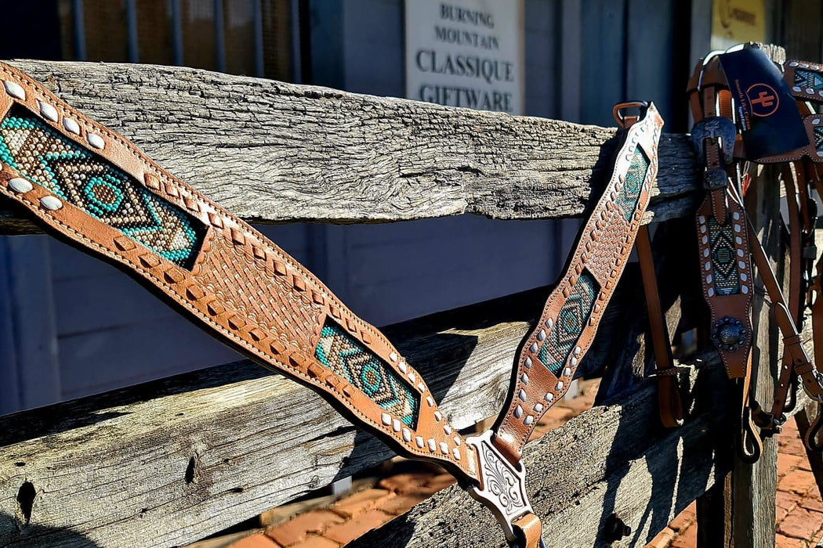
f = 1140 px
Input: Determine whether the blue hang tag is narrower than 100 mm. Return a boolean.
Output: True
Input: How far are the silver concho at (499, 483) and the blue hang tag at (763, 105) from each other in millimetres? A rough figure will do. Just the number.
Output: 574
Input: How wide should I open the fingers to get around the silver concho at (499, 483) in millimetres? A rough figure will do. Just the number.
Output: 52
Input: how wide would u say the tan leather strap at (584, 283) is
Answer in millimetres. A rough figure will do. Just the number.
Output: 49
